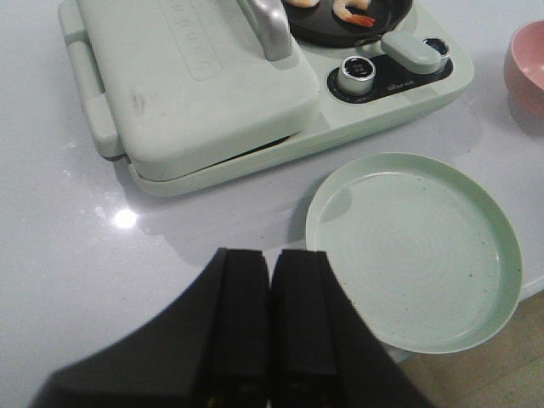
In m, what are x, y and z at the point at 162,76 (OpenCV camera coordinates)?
(-0.090, -0.089, 0.341)

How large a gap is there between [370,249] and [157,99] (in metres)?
0.222

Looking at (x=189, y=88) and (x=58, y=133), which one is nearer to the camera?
(x=189, y=88)

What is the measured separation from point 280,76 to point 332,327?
282mm

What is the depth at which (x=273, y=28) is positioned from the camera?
1.072ft

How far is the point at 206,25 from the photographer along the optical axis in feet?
1.193

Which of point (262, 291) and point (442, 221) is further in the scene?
point (442, 221)

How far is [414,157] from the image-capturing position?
40.8 cm

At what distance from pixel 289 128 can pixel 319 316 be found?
27.1cm

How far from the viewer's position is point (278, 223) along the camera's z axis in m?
0.389

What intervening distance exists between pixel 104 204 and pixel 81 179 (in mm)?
38

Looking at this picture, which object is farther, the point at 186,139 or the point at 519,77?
the point at 519,77

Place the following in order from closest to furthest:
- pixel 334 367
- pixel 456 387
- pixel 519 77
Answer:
1. pixel 334 367
2. pixel 519 77
3. pixel 456 387

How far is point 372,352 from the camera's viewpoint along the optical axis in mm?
76

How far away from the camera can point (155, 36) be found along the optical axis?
0.360m

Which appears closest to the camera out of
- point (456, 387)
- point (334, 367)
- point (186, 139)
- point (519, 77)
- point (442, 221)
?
point (334, 367)

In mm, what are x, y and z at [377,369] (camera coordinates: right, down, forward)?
(18, 31, 71)

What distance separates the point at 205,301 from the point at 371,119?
32.9 cm

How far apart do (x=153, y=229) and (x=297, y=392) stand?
32.9 centimetres

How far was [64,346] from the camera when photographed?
32.7 centimetres

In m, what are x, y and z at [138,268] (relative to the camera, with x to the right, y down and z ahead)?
(-0.116, 0.072, 0.361)

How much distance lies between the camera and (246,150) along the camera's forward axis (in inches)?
13.56

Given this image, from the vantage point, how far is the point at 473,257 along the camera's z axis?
0.374m
